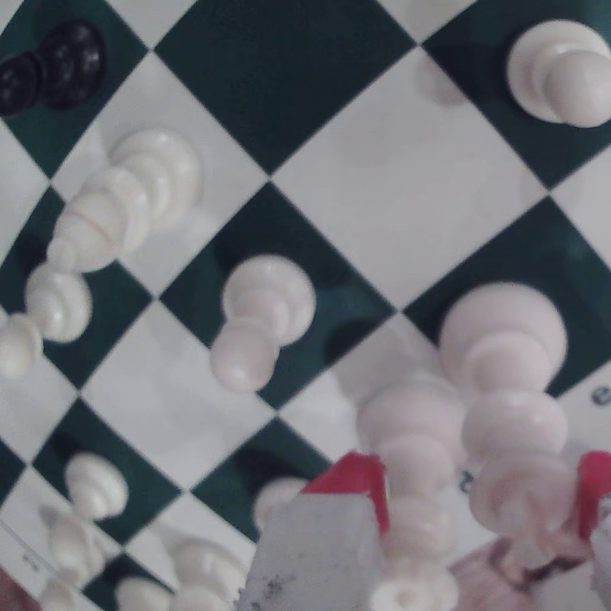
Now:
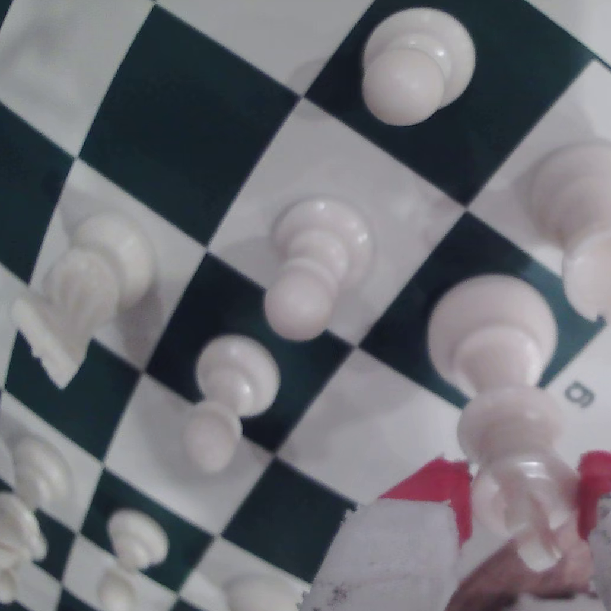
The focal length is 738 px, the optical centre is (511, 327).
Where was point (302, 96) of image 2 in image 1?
out of view
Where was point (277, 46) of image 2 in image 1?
out of view
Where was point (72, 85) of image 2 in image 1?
out of view
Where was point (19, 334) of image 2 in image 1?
out of view
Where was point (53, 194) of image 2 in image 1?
out of view
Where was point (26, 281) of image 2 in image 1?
out of view
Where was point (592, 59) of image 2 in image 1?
out of view
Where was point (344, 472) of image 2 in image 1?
out of view
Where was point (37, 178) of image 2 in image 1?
out of view
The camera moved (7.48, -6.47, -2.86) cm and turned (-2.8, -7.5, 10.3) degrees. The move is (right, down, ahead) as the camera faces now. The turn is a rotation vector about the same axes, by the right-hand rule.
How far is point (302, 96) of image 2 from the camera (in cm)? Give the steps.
In image 1: out of view, so can't triangulate
Estimated depth ≈ 12.2 cm
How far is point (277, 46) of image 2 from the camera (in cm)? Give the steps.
In image 1: out of view, so can't triangulate
Estimated depth ≈ 11.7 cm
